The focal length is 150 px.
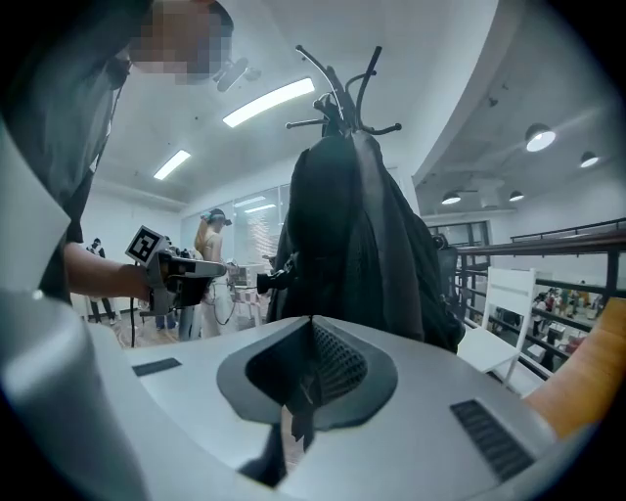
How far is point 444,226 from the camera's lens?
4.08m

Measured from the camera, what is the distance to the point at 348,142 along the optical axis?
0.19m

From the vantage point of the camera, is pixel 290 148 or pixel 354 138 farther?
pixel 290 148

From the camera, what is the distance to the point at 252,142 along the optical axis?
2335 millimetres

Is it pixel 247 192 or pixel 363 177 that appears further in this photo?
pixel 247 192

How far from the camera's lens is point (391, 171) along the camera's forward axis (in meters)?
2.06

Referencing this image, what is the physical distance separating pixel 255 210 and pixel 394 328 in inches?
118.35

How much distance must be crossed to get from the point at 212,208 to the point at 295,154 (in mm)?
2350

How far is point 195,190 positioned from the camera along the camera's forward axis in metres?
3.31

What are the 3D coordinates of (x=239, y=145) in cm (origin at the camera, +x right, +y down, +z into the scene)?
(-146.8, -195.3, 236.9)

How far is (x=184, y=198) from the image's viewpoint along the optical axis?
3528mm

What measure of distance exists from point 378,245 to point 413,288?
44mm

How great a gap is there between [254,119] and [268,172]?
3.312 ft

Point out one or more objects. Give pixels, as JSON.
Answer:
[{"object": "black coat rack", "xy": [337, 93]}]

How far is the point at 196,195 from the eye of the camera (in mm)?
3409

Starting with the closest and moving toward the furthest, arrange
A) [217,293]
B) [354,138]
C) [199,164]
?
[354,138]
[217,293]
[199,164]

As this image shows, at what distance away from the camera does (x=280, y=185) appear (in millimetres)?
2581

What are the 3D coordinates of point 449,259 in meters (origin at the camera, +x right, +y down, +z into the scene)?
(1.346, 0.144, 1.166)
